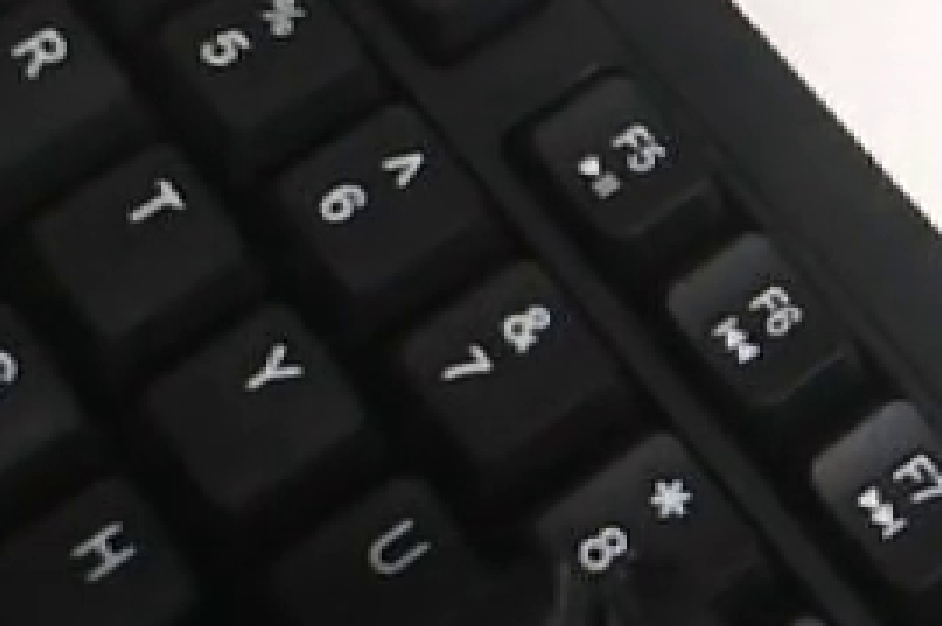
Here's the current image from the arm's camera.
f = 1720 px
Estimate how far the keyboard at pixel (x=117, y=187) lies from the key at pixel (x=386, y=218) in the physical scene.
roughly 0.024 m
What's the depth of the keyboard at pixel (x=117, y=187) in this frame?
It's 0.150 m away.
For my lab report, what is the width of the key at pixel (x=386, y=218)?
0.015 m, roughly.
